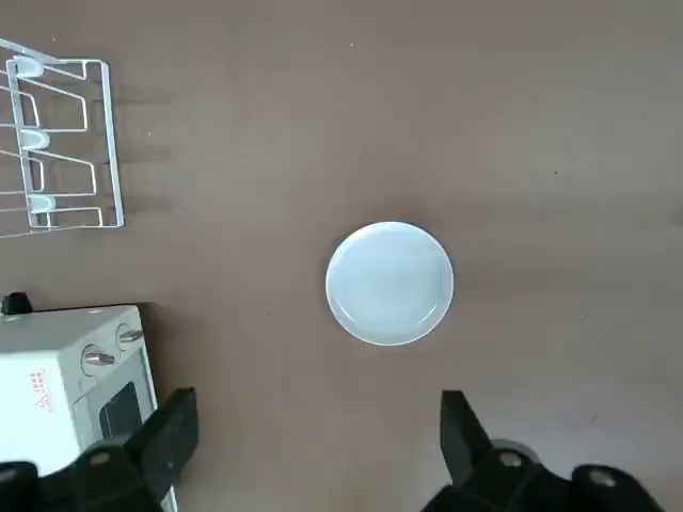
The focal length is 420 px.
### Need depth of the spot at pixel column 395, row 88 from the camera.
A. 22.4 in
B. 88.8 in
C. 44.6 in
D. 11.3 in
A

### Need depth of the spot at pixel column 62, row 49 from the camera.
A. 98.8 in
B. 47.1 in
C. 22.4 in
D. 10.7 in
C

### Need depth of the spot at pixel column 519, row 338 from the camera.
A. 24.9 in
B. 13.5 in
A

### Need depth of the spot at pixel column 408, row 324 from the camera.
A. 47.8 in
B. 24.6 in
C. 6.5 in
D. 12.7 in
B

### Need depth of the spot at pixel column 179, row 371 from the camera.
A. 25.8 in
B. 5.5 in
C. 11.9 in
A

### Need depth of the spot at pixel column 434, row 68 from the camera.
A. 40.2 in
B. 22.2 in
B

